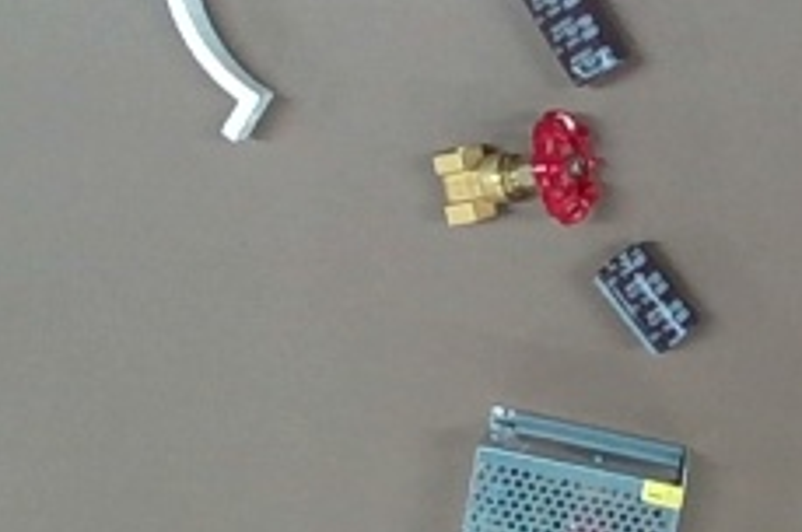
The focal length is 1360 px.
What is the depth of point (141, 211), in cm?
67.0
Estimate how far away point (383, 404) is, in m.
0.67
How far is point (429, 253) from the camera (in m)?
0.66
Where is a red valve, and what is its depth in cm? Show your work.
Location: (569, 159)
Endpoints: (560, 109), (570, 221)
Apparent size = √((570 − 560)² + (221 − 109)²) = 112 px
True size ≈ 5.0 cm
Depth = focal length × true size / apparent size = 1360 × 5.0 / 112 = 60.7 cm
